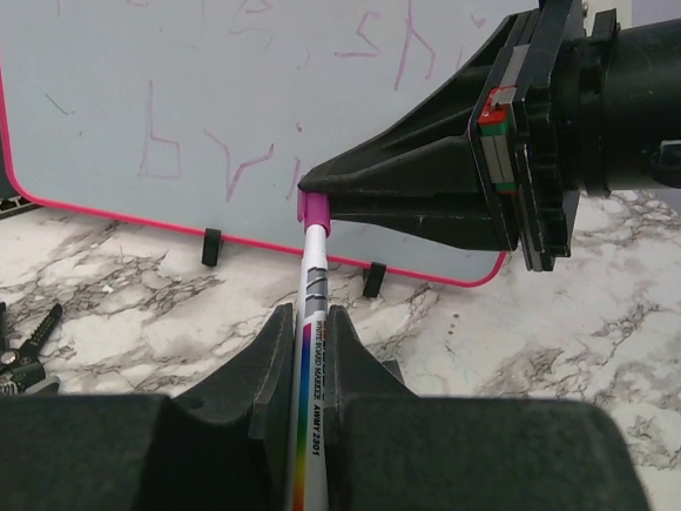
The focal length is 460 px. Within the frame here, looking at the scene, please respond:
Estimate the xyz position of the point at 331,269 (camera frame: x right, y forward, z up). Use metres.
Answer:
(-0.008, 0.420, -0.013)

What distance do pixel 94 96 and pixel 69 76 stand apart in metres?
0.020

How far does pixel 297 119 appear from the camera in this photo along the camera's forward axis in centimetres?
34.5

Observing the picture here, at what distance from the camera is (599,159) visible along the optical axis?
0.511ft

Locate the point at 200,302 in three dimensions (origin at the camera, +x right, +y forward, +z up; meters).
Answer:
(-0.115, 0.374, -0.038)

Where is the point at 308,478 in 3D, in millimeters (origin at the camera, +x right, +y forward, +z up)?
(-7, 94, -46)

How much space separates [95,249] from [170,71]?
0.538 ft

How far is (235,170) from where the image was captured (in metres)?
0.364

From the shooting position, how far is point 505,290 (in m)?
0.445

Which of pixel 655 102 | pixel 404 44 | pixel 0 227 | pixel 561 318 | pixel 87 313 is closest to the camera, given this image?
pixel 655 102

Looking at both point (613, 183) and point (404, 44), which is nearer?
point (613, 183)

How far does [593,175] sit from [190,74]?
279 millimetres

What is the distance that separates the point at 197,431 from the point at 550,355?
42.6cm

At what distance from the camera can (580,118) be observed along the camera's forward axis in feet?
0.504

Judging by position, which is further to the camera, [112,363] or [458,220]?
[112,363]

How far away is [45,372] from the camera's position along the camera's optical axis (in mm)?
316

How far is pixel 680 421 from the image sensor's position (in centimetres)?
39.3

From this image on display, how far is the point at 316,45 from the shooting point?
32.1 cm

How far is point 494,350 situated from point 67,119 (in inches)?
15.52

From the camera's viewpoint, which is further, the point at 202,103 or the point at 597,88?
the point at 202,103

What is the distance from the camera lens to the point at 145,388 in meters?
0.325

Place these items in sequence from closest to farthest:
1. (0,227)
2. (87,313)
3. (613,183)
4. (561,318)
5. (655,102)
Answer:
(655,102)
(613,183)
(87,313)
(0,227)
(561,318)

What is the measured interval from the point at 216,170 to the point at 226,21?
0.355 ft
